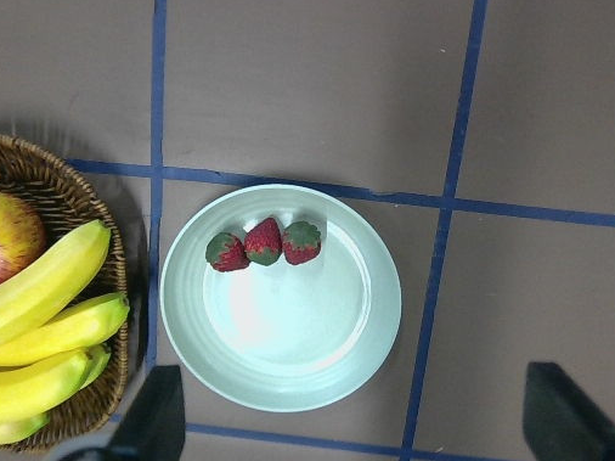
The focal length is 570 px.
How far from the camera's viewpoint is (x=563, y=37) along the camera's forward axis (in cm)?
42.1

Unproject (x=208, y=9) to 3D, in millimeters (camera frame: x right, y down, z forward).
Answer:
(-75, -167, 432)

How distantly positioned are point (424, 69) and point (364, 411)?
298 millimetres

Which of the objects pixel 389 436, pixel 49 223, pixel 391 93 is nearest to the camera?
pixel 391 93

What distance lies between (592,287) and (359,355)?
7.92 inches

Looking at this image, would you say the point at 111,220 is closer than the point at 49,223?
Yes

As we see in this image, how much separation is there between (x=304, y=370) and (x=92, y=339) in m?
0.175

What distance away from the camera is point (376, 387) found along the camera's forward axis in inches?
19.82

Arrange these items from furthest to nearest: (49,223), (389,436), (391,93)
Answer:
1. (389,436)
2. (49,223)
3. (391,93)

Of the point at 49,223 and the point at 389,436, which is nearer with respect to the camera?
the point at 49,223

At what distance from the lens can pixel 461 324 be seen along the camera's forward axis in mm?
483

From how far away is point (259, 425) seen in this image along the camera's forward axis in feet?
1.707

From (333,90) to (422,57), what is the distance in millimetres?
71

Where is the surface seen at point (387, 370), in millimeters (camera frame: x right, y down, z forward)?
(70, 123, 499)

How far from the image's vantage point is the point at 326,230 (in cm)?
46.2

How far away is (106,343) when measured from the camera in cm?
47.2

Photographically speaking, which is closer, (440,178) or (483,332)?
(440,178)

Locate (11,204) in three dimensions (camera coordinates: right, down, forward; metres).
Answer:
(-0.223, -0.019, 0.431)

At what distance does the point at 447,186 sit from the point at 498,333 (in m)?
0.136

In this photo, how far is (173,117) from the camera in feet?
1.491

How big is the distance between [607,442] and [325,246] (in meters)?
0.364

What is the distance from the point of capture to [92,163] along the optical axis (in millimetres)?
468

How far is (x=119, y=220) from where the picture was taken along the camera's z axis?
1.571ft
